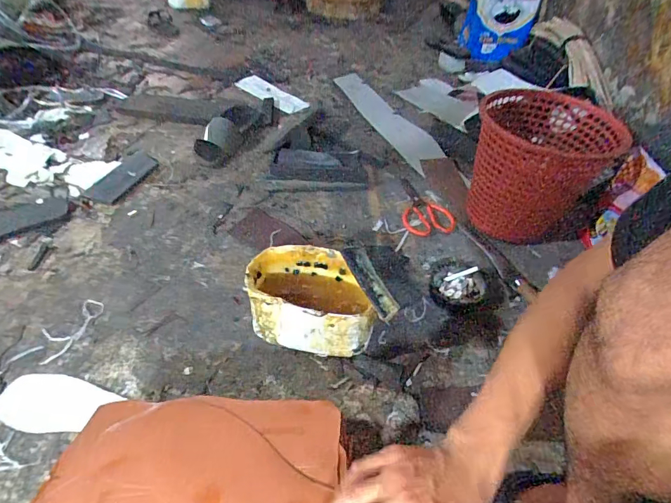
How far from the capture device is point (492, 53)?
1.42 meters

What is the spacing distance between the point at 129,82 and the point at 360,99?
805 mm

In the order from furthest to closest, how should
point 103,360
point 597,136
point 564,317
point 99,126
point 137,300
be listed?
point 99,126 > point 597,136 > point 137,300 > point 103,360 > point 564,317

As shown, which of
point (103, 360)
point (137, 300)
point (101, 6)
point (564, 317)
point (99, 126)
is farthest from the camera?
point (101, 6)

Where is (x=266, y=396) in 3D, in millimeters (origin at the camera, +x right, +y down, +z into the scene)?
(-105, 220, 602)

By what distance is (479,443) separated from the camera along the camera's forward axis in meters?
0.36

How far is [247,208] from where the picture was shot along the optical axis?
35.02 inches

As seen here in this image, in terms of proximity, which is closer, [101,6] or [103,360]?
[103,360]

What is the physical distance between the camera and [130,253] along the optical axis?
78.8 cm

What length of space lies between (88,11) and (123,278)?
1669 mm

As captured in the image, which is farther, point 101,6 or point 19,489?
point 101,6

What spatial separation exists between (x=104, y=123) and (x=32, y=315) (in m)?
0.67

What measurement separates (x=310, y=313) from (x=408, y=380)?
20.2 centimetres

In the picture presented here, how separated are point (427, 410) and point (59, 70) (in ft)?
5.09

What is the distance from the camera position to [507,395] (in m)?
0.38

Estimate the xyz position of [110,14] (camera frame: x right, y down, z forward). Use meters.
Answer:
(-1.079, -1.140, 1.912)

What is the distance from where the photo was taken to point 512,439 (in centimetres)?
35.9

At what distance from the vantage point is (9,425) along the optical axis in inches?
21.72

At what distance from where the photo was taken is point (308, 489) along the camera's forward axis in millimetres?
395

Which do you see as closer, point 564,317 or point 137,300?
point 564,317

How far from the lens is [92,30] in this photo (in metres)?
1.63

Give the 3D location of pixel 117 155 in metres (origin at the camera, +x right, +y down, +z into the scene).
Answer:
(-0.563, -0.248, 1.030)

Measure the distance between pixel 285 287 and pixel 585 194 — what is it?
2.075ft
